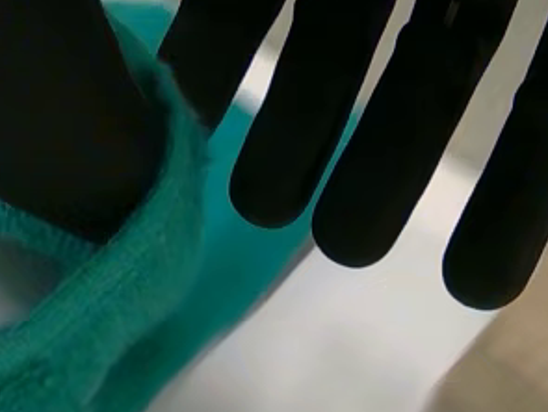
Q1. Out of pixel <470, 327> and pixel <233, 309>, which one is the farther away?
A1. pixel <470, 327>

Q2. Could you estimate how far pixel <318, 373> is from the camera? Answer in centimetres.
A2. 25.4cm

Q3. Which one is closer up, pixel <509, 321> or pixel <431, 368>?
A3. pixel <509, 321>

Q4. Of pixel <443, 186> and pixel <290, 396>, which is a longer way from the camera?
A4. pixel <443, 186>

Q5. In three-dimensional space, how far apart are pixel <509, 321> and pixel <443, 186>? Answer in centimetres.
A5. 32.3cm

